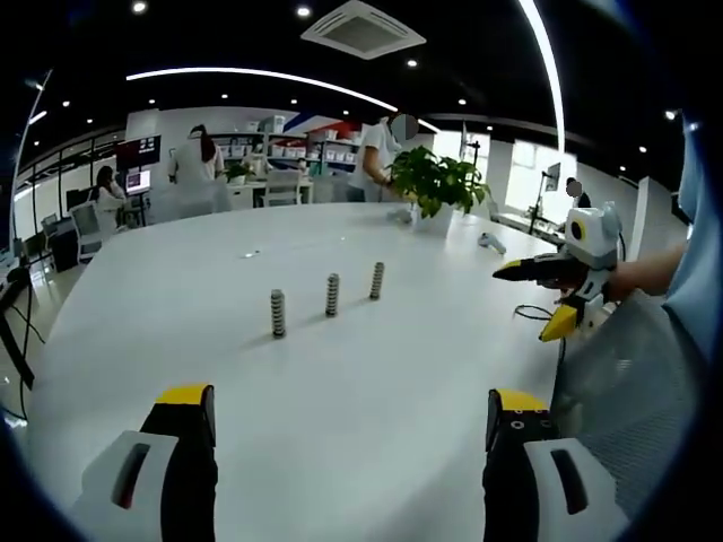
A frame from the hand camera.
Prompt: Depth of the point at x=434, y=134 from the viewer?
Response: Estimated at 530.1 centimeters.

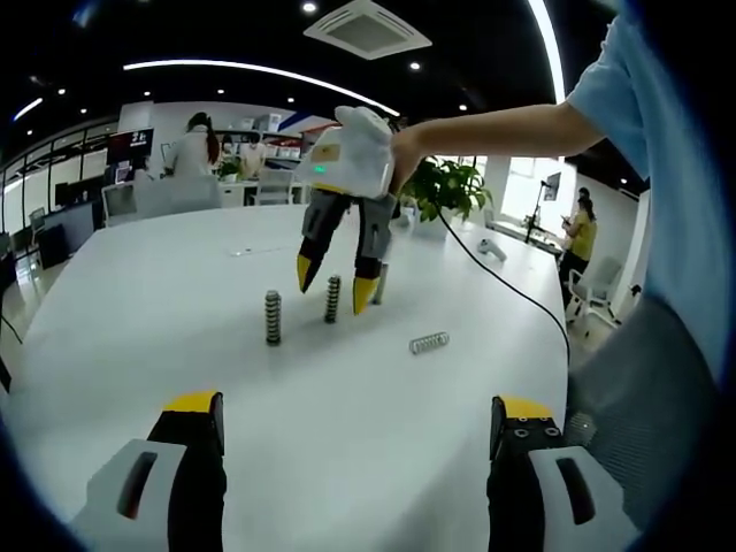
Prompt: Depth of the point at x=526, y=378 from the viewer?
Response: Estimated at 22.8 centimeters.

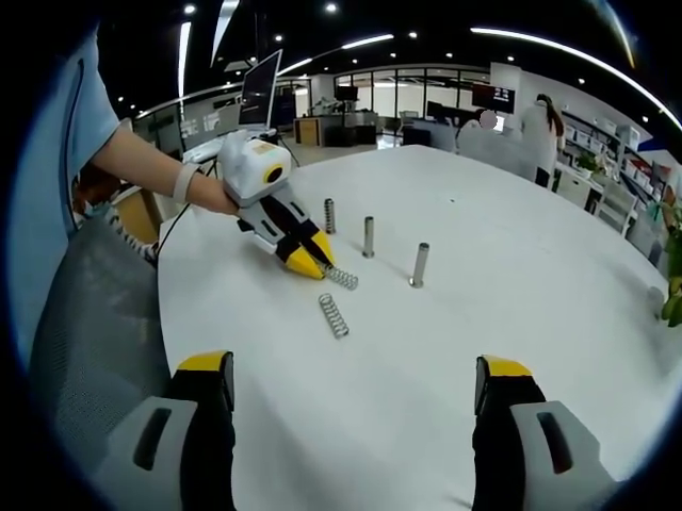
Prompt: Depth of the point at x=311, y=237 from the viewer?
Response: Estimated at 27.8 centimeters.

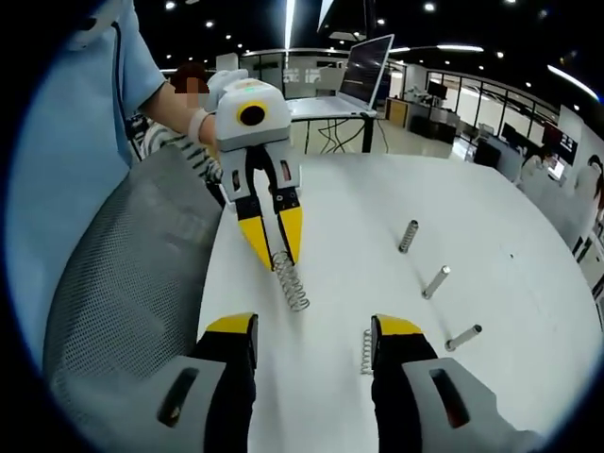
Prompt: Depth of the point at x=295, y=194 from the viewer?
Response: Estimated at 17.9 centimeters.

